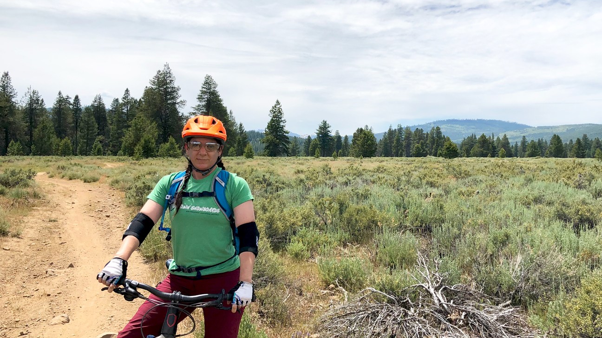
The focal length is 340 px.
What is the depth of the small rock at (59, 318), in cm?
484.8
